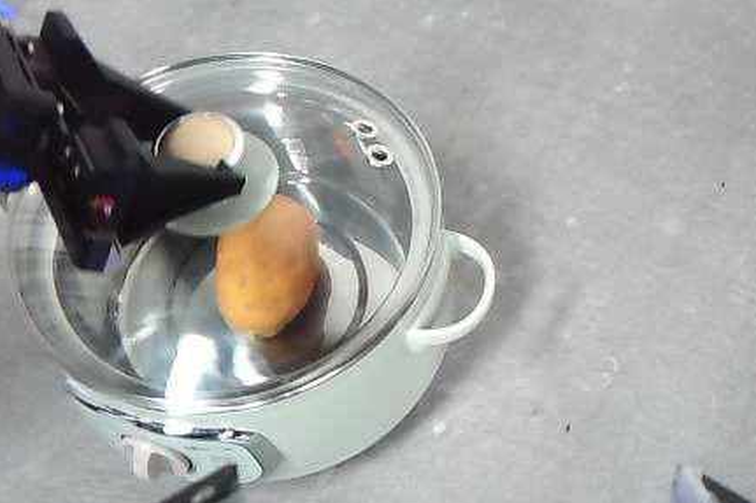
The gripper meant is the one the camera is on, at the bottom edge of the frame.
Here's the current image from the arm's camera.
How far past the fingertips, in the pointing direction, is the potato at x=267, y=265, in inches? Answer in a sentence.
The approach depth from the fingertips to the potato at x=267, y=265 is about 13.1 inches.
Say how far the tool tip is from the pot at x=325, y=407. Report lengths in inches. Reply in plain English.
Straight-line range from the fingertips to the pot at x=325, y=407: 11.7 inches.
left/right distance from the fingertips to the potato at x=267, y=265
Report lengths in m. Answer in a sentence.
With respect to the gripper tips, the lateral displacement of the potato at x=267, y=265 is 0.112 meters left.
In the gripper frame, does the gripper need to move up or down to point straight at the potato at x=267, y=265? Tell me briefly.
It's down.
